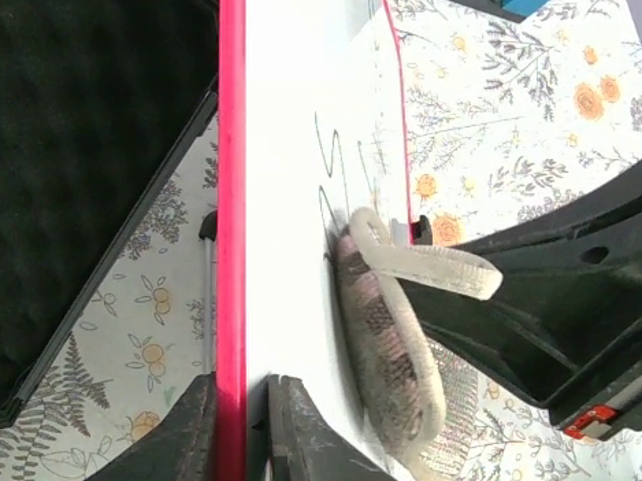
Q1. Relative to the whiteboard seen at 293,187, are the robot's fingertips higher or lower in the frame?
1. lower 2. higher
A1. 1.

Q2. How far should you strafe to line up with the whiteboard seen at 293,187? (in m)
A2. Right by 0.012 m

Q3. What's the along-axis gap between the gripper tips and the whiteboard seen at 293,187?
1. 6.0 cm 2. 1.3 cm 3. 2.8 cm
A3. 1.

